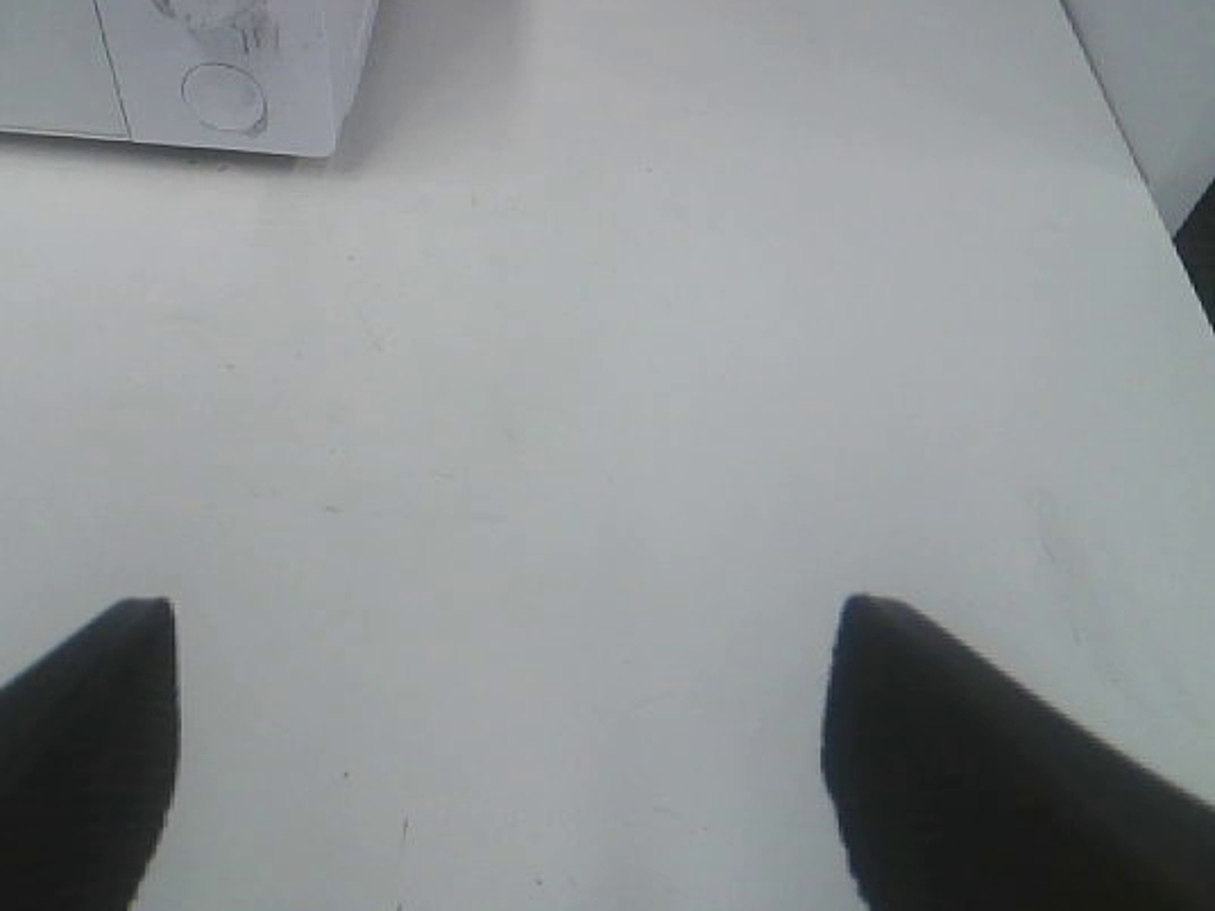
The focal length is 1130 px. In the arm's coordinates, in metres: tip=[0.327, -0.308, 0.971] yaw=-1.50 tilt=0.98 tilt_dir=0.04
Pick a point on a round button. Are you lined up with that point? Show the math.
Round button: pixel (223, 94)
Going straight down, the gripper lands: below the image
Offset right in the image: about -0.106 m
Offset up in the image: about 0.344 m
Image right, in the arm's axes = (cos(yaw), sin(yaw)) = (cos(-1.50), sin(-1.50)) = (0.071, -0.997)
Image up, in the arm's axes = (-sin(yaw), cos(yaw)) = (0.997, 0.071)
Move = offset right * image right + offset up * image up = -0.106 * (0.071, -0.997) + 0.344 * (0.997, 0.071) = (0.335, 0.130) m
Target = tip + move = (0.327, -0.308) + (0.335, 0.130) = (0.662, -0.178) m
Length of the move = sqrt(0.335^2 + 0.130^2) = 0.359 m
Lined up (within 0.02 m)? 0.359 >= 0.02, so no
